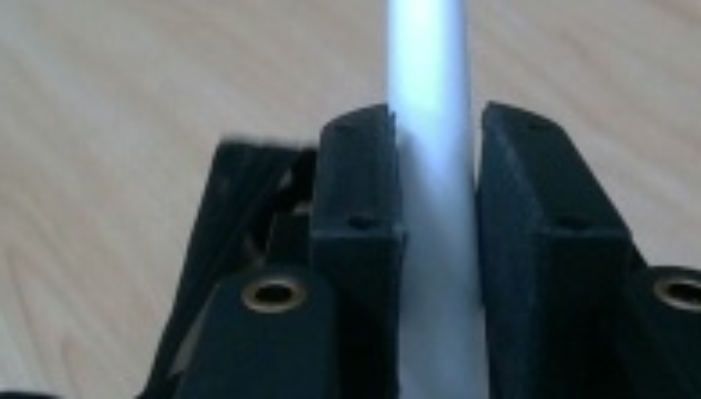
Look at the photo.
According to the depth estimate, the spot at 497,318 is 8.8 centimeters from the camera.
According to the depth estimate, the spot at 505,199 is 8.7 centimeters from the camera.
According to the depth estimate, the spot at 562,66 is 31.2 centimeters from the camera.
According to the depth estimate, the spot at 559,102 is 30.1 centimeters from the camera.
